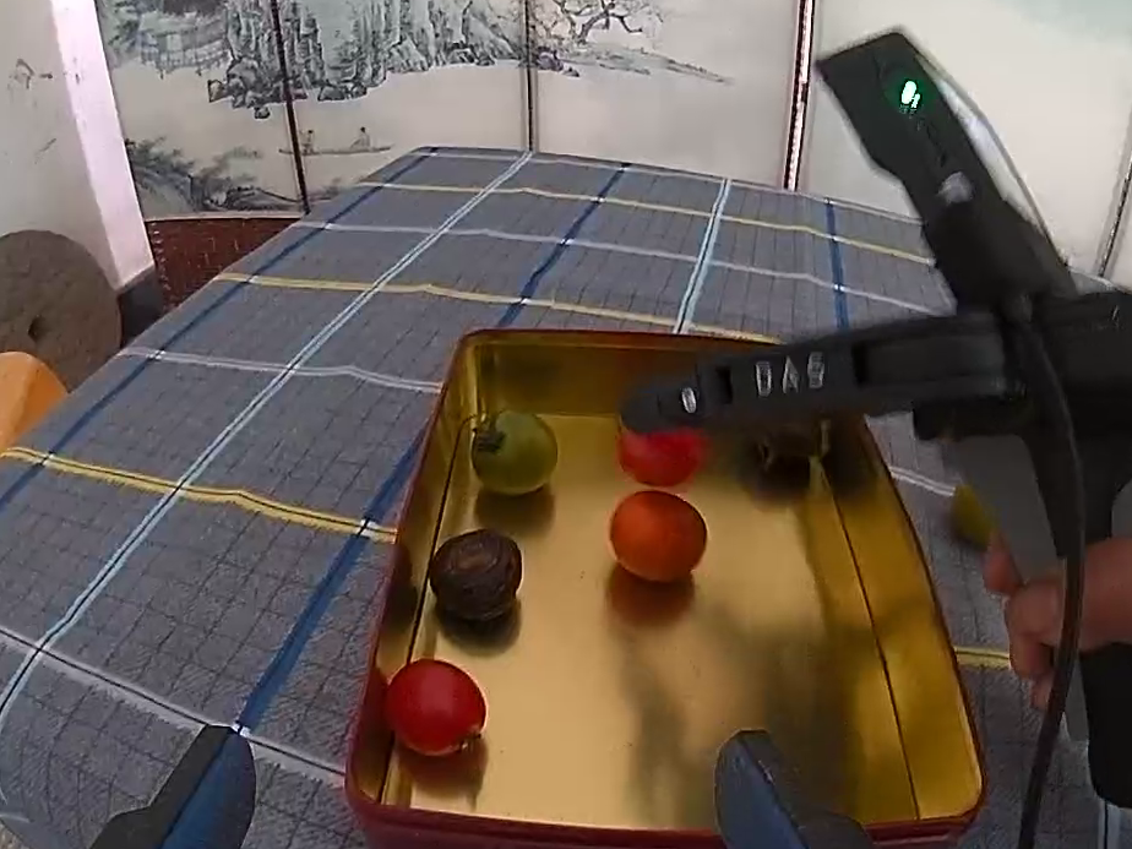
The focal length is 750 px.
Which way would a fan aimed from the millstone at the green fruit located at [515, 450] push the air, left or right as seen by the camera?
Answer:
right
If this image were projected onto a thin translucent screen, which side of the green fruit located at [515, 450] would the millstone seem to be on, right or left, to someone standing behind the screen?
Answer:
right
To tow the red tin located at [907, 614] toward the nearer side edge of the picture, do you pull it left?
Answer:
no
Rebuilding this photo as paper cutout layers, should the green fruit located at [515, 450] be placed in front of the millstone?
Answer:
yes
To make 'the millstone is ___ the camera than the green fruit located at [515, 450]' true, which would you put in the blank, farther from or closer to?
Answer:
farther from
